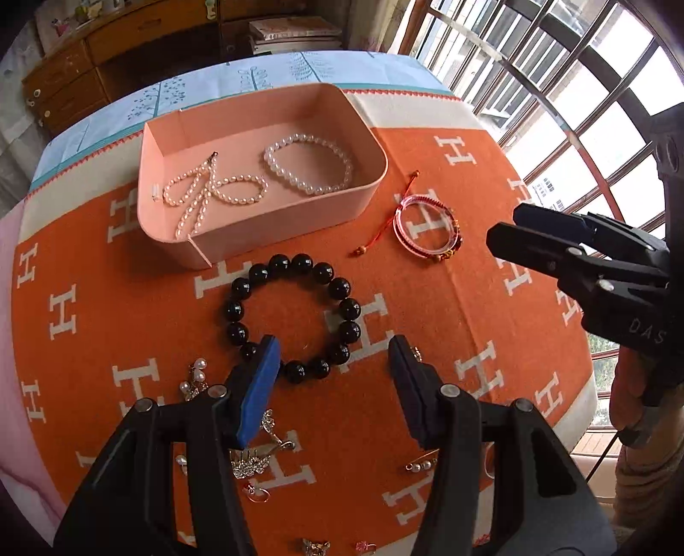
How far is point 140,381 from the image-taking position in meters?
0.14

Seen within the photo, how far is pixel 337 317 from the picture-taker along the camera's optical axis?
0.584ft

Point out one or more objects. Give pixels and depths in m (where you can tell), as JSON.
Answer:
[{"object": "pink tray", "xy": [274, 227], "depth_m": 0.164}, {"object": "black bead bracelet", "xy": [295, 317]}]

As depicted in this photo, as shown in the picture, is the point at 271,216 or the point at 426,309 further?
the point at 426,309

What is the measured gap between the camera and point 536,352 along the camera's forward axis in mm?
197

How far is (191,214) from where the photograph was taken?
0.18 metres

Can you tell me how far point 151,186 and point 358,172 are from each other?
168mm

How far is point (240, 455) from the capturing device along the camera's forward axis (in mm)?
133

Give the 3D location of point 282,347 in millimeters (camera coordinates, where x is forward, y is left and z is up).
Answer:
(165, 35, -51)

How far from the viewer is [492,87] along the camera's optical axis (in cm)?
46.0

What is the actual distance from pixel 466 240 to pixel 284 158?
17.9 cm

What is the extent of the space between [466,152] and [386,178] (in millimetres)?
130

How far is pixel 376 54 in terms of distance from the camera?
329 mm

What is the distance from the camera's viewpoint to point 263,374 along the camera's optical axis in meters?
0.09

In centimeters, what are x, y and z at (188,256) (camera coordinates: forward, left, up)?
(15.0, 9.5, 0.9)

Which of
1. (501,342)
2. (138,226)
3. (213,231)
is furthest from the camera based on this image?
(501,342)

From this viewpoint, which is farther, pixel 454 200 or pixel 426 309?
pixel 454 200

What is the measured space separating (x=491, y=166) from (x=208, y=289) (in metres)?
0.33
